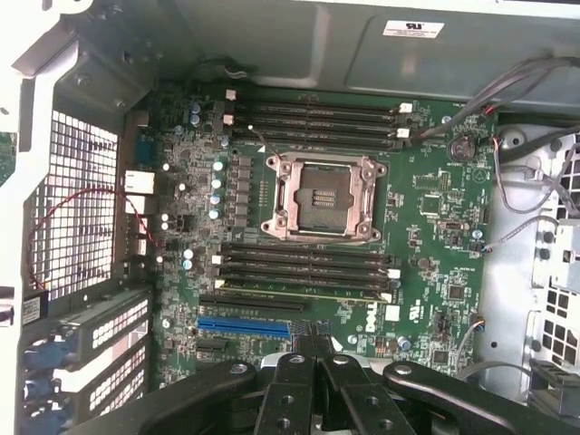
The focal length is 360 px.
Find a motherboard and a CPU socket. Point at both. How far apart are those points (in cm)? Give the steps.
Motherboard: pixel (303, 207), depth ≈ 30.7 cm
CPU socket: pixel (324, 190), depth ≈ 30.7 cm
Difference across the image ≈ 2.4 cm
Depth difference = 30.7 - 30.7 = 0.0 cm
Total distance = √(difference across the image² + depth difference²) = √(2.4² + 0.0²) = 2.4 cm
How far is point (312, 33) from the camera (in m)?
0.22
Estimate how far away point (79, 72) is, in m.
0.19
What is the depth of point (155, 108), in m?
0.31
